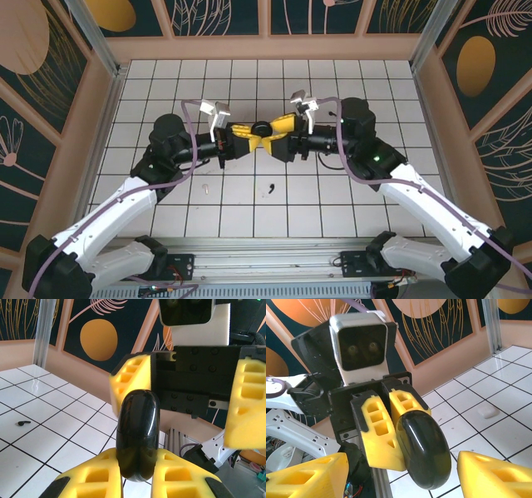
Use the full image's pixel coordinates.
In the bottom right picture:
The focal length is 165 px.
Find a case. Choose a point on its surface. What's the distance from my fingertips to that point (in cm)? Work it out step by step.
Where the fingertips would meet: pixel (402, 460), depth: about 9.3 cm
Case: pixel (426, 450), depth: about 9.0 cm
Ahead = object depth - fingertip depth = 9.0 - 9.3 = -0.3 cm
Right of the fingertips: about 1.3 cm
Down from the fingertips: about -0.7 cm
Straight-line distance = sqrt(ahead^2 + right^2 + down^2) = sqrt((-0.3)^2 + 1.3^2 + (-0.7)^2) = 1.5 cm
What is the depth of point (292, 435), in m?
0.397
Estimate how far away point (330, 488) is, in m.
0.072
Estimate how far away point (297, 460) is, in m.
0.747
